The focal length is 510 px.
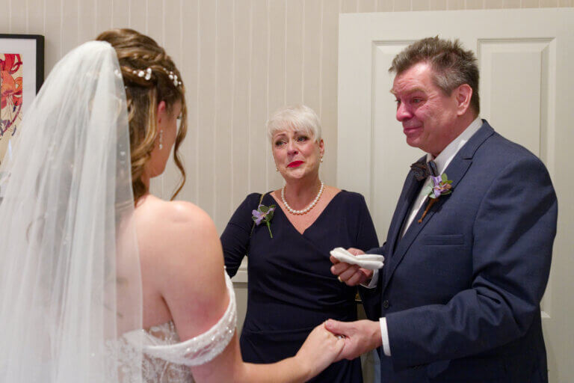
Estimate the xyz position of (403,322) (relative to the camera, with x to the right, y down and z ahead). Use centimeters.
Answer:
(35, 39, 153)

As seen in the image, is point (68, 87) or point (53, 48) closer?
point (68, 87)

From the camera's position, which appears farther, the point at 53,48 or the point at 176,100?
the point at 53,48

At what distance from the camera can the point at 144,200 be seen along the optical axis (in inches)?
43.9

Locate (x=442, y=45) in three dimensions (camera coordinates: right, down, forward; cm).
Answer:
(54, -51, 176)

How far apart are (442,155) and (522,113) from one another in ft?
3.17

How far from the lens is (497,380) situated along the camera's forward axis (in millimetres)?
1547

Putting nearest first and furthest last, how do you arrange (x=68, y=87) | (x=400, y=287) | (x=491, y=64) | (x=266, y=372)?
(x=68, y=87) → (x=266, y=372) → (x=400, y=287) → (x=491, y=64)

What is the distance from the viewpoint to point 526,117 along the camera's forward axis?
2.51m

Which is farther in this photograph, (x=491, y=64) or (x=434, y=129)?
(x=491, y=64)

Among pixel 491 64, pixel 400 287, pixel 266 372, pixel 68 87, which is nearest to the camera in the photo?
pixel 68 87

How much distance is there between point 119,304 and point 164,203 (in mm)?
231

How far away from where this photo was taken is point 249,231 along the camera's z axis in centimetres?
248

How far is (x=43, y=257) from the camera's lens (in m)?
1.07

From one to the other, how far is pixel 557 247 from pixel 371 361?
3.59 ft

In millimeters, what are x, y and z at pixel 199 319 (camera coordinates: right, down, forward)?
(-188, 277, 1097)

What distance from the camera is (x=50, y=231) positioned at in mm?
1073

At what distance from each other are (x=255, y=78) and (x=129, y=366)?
1981mm

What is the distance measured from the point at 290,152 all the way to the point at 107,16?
1361 mm

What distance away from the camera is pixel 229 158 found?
2816 millimetres

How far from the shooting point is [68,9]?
286 centimetres

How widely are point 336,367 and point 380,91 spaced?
53.8 inches

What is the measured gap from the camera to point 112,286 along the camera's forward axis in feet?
3.42
